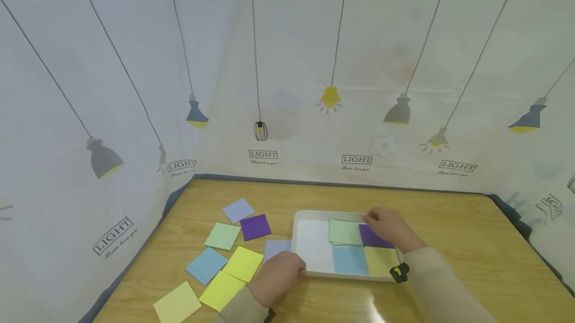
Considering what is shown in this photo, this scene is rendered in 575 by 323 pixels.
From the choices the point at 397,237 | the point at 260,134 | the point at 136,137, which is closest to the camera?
the point at 397,237

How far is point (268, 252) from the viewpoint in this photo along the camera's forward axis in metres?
0.569

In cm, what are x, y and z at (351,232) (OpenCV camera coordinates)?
(17.5, 21.2, 60.6)

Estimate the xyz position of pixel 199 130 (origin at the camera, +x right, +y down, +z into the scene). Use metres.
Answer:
(-0.252, -0.102, 0.650)

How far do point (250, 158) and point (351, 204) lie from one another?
0.358m

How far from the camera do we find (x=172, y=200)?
72.5 centimetres

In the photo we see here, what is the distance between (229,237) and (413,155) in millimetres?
589

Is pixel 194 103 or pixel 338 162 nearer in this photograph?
pixel 194 103

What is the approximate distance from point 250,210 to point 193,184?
10.28 inches

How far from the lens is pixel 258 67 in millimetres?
555

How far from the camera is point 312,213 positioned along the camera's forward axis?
619 millimetres

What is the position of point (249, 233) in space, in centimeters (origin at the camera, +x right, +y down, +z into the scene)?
(-10.4, 22.1, 61.9)

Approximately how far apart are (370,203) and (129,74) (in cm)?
71.9

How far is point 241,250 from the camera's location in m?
0.577

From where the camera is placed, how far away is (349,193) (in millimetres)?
763

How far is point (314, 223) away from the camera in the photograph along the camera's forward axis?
614 mm

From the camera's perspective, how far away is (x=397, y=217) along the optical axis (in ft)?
1.639

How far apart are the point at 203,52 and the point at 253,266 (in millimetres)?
581

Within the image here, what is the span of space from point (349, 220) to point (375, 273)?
157 mm

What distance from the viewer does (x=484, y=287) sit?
1.571 ft

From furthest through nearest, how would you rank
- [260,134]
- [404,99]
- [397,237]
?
[260,134], [404,99], [397,237]

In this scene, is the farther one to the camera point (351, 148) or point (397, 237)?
point (351, 148)

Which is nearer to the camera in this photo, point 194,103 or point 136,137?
point 136,137
